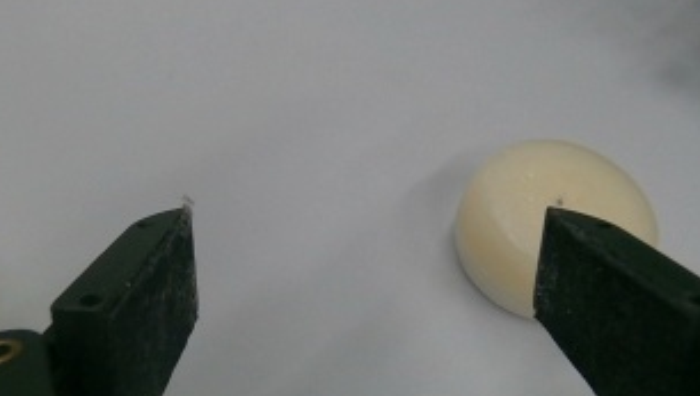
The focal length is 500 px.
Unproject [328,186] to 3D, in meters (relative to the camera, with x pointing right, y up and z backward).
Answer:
(-0.010, 0.005, -0.215)

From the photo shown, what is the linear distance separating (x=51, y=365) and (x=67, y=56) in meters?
0.236

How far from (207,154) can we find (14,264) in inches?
3.44

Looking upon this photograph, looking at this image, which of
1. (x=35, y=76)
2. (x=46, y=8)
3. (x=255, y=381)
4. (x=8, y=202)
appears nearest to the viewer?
(x=255, y=381)

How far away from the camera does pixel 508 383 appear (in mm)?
172

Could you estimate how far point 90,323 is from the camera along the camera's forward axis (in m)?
0.063

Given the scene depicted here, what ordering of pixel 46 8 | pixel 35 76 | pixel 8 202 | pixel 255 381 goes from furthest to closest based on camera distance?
1. pixel 46 8
2. pixel 35 76
3. pixel 8 202
4. pixel 255 381

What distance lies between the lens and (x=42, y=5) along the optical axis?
272mm

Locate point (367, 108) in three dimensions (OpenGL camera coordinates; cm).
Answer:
(0.8, 4.3, -24.6)

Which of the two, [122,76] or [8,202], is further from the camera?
[122,76]

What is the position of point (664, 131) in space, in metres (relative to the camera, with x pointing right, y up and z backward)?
(0.155, 0.033, -0.256)

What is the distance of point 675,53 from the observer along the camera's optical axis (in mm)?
296

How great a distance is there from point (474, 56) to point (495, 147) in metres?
0.067

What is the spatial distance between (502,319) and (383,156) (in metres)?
0.087

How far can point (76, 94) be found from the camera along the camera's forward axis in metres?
0.233

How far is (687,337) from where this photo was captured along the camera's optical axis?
0.068m

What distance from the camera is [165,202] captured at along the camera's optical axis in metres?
0.201

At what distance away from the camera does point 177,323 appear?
0.086m

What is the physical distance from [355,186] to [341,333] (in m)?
0.067

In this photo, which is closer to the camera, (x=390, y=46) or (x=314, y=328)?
(x=314, y=328)

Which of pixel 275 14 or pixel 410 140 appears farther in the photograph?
pixel 275 14

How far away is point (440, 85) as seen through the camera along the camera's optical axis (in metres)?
0.260

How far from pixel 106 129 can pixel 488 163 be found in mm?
168
